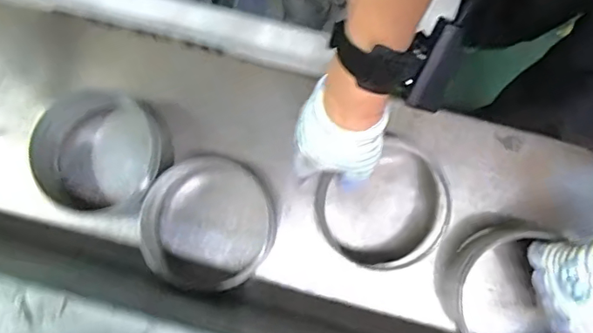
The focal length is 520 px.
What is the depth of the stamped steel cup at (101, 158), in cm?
59.0
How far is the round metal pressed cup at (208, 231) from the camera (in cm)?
56.6
